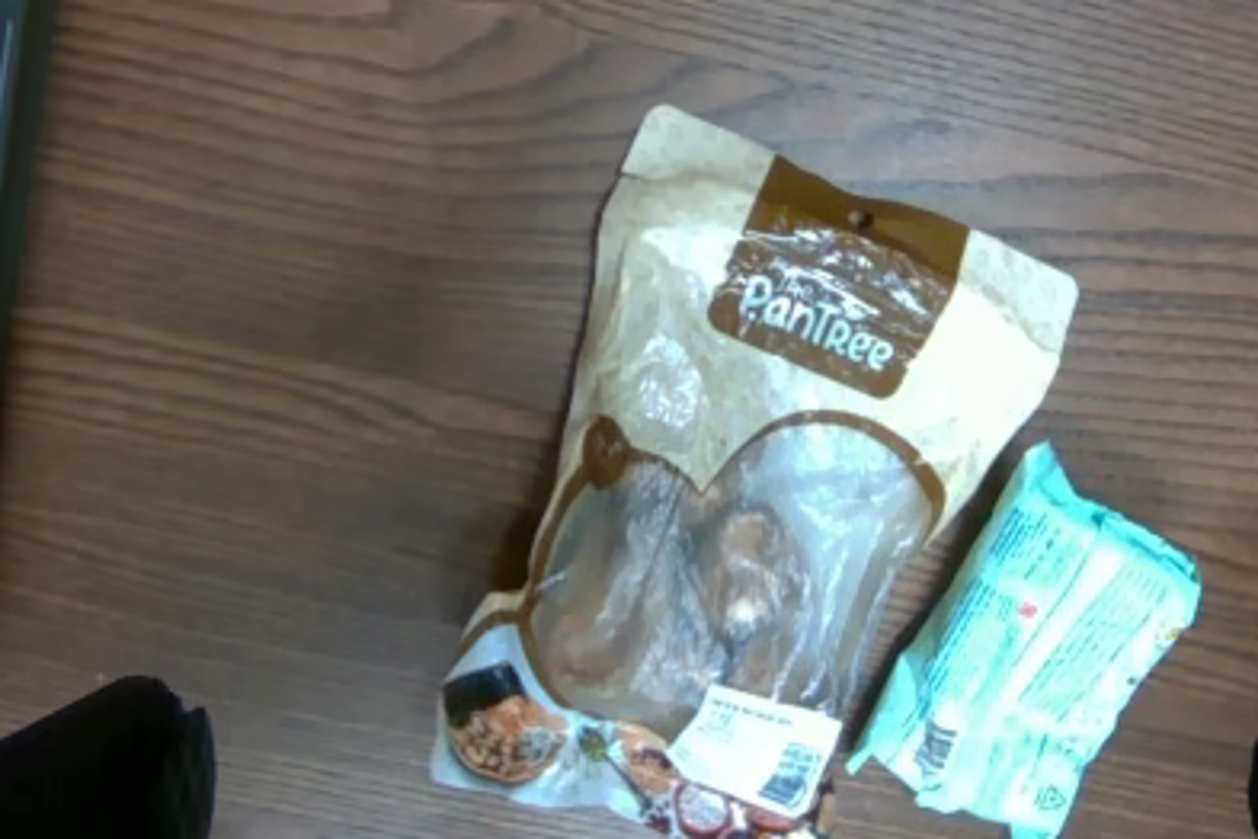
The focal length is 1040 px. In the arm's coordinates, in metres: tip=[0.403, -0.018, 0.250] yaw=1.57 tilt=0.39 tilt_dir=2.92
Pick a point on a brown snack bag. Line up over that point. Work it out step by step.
Brown snack bag: at (824, 334)
Going straight down, the gripper lands at: (628, 426)
Gap right in the image: about 0.064 m
Gap up in the image: about 0.028 m
Image right, in the arm's axes = (cos(yaw), sin(yaw)) = (cos(1.57), sin(1.57)) = (0.001, 1.000)
Image up, in the arm's axes = (-sin(yaw), cos(yaw)) = (-1.000, 0.001)
Move = gap right * image right + gap up * image up = 0.064 * (0.001, 1.000) + 0.028 * (-1.000, 0.001) = (-0.028, 0.064) m
Target = tip + move = (0.403, -0.018) + (-0.028, 0.064) = (0.375, 0.046) m
Length of the move = sqrt((-0.028)^2 + 0.064^2) = 0.070 m
Already lined up (within 0.02 m)? 0.070 >= 0.02, so no
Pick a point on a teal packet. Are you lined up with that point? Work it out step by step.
Teal packet: at (1051, 629)
Going straight down, the gripper lands at: (628, 426)
Gap right in the image: about 0.139 m
Gap up in the image: about -0.068 m
Image right, in the arm's axes = (cos(yaw), sin(yaw)) = (cos(1.57), sin(1.57)) = (0.001, 1.000)
Image up, in the arm's axes = (-sin(yaw), cos(yaw)) = (-1.000, 0.001)
Move = gap right * image right + gap up * image up = 0.139 * (0.001, 1.000) + (-0.068) * (-1.000, 0.001) = (0.068, 0.139) m
Target = tip + move = (0.403, -0.018) + (0.068, 0.139) = (0.471, 0.121) m
Length of the move = sqrt(0.068^2 + 0.139^2) = 0.155 m
Lined up (within 0.02 m)? 0.155 >= 0.02, so no
